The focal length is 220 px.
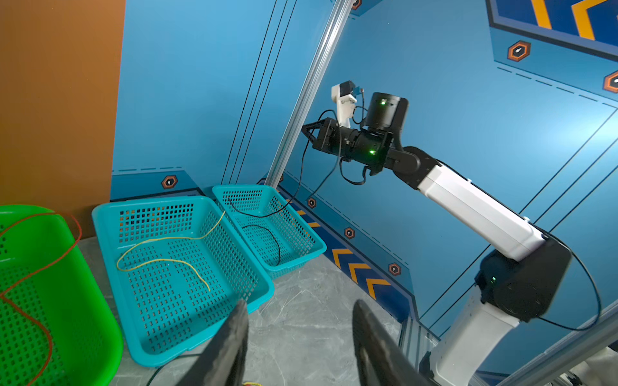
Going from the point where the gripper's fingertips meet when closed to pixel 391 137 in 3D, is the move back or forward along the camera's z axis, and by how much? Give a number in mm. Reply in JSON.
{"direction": "forward", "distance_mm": 313}

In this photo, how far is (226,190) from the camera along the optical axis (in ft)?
2.405

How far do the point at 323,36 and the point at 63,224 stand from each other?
869 mm

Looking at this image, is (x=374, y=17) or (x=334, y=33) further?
(x=334, y=33)

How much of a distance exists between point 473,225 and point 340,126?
0.295m

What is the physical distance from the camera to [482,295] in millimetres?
373

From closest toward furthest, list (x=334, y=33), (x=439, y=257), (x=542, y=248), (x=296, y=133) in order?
(x=542, y=248) → (x=439, y=257) → (x=334, y=33) → (x=296, y=133)

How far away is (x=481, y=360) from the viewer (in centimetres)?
39.5

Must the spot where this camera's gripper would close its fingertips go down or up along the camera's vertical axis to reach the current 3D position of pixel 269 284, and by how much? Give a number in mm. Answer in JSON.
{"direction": "down", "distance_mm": 148}

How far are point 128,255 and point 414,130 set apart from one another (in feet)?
2.784

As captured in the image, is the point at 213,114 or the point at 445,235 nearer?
the point at 213,114

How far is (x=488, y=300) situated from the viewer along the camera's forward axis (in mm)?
362

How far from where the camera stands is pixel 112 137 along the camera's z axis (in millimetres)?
460

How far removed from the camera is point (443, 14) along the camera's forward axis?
0.617 m

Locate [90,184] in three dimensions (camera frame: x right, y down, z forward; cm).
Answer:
(-46.6, -1.0, 47.5)

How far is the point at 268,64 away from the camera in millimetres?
672

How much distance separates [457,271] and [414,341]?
0.806 feet

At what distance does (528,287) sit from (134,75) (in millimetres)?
774

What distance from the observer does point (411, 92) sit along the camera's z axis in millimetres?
680

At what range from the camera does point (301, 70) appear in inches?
31.38

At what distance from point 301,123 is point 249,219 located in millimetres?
422

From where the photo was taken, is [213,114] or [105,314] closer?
[105,314]

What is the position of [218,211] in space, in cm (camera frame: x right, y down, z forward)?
(-23.8, 5.8, 61.1)

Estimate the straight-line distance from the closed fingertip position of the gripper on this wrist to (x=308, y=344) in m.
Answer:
0.522

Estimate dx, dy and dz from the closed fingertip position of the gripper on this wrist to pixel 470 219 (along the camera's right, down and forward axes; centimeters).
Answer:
(28.6, -0.3, 27.3)

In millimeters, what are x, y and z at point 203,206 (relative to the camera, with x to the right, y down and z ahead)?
(-290, 46, 633)

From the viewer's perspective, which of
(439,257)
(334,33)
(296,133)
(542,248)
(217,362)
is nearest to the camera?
(217,362)
